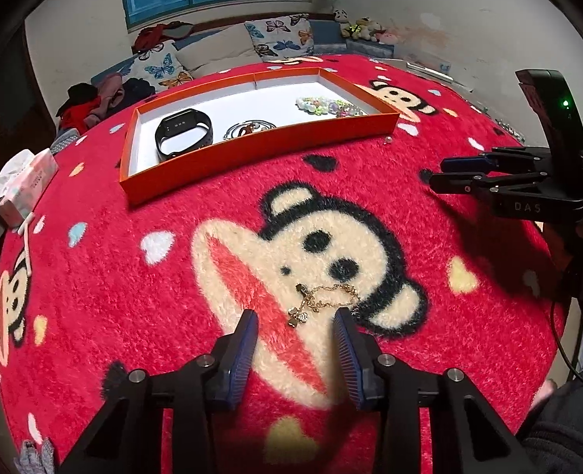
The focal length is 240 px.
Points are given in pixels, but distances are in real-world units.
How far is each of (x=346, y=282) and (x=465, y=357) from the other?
100 millimetres

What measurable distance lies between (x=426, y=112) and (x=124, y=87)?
63.33 inches

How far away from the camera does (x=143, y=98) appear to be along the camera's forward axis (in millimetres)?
998

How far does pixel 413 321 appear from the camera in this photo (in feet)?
0.42

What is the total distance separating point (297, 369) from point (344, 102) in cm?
33.0

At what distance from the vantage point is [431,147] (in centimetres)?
25.2

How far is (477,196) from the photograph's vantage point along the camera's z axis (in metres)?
0.14

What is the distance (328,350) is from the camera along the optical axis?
0.12 meters

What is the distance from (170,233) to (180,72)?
1729 millimetres

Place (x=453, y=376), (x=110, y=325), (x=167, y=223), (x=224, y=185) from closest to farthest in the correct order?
(x=453, y=376)
(x=110, y=325)
(x=167, y=223)
(x=224, y=185)

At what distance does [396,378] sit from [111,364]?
165mm

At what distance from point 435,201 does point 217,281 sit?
0.19 metres

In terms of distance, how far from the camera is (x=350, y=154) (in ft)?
0.76

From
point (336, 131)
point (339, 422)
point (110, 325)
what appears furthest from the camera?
point (336, 131)

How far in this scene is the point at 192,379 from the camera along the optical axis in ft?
0.21

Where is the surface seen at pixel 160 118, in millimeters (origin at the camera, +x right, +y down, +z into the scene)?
(-193, -178, 282)

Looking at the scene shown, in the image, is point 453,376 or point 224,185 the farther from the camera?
point 224,185

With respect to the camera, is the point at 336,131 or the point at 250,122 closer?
the point at 336,131

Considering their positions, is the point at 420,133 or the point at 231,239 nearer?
the point at 231,239

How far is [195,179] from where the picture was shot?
0.647 feet

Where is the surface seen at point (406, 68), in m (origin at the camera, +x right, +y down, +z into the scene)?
(0.344, -0.520, 0.530)

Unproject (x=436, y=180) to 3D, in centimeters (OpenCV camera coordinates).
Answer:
(12.9, -5.2, 18.1)

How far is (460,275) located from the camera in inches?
5.70
